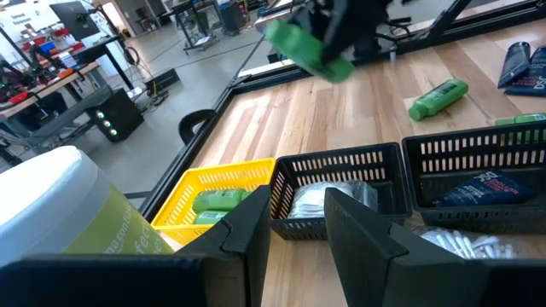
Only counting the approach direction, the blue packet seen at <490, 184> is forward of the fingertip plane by 6 inches.
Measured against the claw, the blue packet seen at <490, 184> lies right.
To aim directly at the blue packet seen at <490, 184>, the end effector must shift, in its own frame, down.
